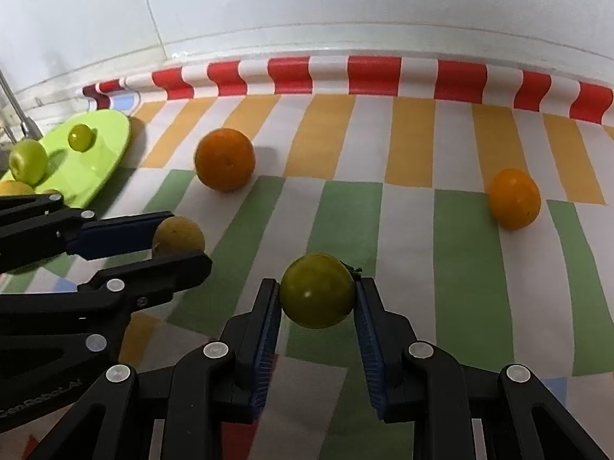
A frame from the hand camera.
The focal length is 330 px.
Query: If things can only be pushed rightward in the camera's view, which of the green fruit at pixel (316,288) or the smaller yellow fruit at pixel (176,235) should be pushed to widen the gap between them?
Result: The green fruit.
Query: If you removed whichever of the smaller yellow fruit at pixel (176,235) or the green fruit at pixel (316,288) is further left in the image, which would remain?
Result: The green fruit.
Query: Relative to the lime green plate at pixel (77,174), is the camera's pointing error a rightward one?
Result: Yes.
